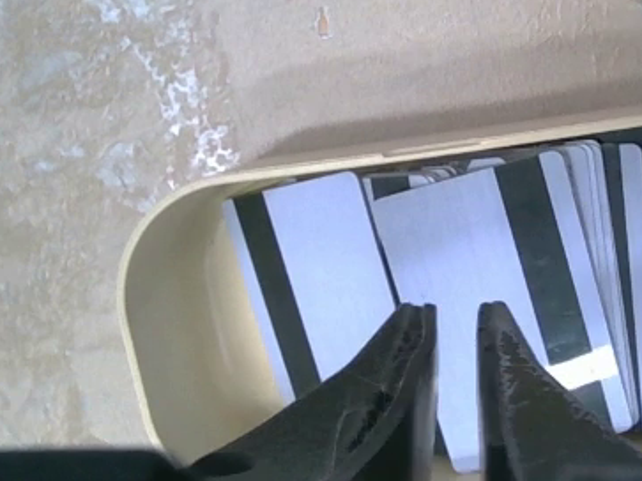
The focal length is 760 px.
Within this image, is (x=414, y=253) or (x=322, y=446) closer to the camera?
(x=322, y=446)

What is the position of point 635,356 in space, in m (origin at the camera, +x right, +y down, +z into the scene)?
(0.089, 0.034, 0.205)

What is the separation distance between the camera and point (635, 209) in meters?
0.20

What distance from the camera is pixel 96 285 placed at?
0.921 feet

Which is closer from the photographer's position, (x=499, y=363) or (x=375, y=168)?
(x=499, y=363)

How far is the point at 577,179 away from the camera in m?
0.20

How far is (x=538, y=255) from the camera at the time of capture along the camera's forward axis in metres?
0.21

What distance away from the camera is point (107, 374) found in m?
0.29

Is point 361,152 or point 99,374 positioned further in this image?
point 99,374

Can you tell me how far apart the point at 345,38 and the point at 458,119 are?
0.140 feet

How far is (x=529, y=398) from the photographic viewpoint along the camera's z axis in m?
0.09

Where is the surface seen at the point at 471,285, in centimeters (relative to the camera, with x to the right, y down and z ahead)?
(4.3, 1.3, 21.5)

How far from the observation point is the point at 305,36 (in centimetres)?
23.7

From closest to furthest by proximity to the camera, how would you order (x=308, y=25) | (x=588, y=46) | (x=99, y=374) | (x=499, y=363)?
1. (x=499, y=363)
2. (x=588, y=46)
3. (x=308, y=25)
4. (x=99, y=374)

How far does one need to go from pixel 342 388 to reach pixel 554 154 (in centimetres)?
12.2

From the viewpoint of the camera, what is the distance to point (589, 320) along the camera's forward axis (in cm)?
20.7

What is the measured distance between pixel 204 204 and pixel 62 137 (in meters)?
0.06

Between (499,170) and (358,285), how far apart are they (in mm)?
53

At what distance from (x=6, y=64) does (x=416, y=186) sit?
14.4 cm

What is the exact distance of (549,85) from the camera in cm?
21.8

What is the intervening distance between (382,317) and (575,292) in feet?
0.18

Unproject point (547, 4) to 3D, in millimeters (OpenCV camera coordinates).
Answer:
(66, -70, 213)

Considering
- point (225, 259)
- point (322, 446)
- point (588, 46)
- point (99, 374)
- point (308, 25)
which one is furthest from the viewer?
point (99, 374)
